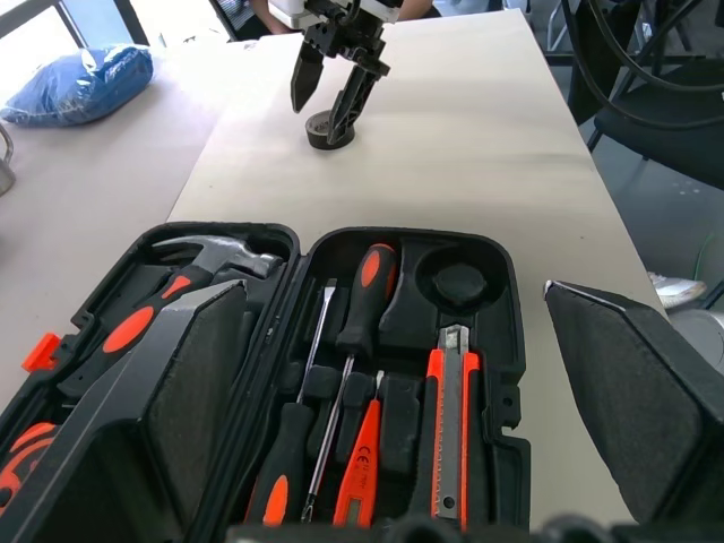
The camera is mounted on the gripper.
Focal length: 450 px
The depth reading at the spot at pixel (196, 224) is 349 millimeters.
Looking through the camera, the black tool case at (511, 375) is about 237 millimeters away.
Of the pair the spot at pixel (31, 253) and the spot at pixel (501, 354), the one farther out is the spot at pixel (31, 253).
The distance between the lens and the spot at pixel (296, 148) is 474 millimeters.
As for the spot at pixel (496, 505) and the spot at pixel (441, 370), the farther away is the spot at pixel (441, 370).
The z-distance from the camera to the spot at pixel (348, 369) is 257 millimeters.
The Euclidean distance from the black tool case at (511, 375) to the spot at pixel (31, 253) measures 439 millimeters.
